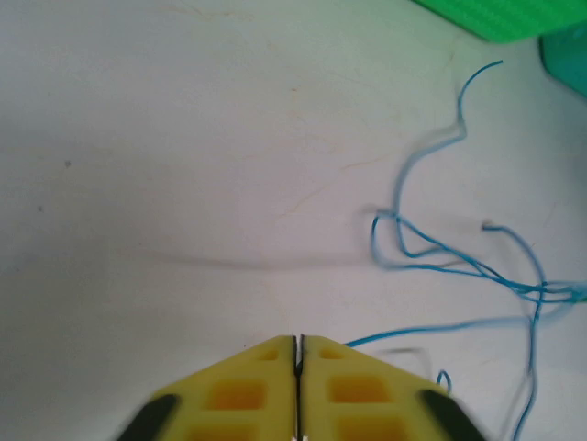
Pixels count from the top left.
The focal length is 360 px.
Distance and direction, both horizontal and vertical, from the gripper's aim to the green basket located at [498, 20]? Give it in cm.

right 12.9, then up 8.8

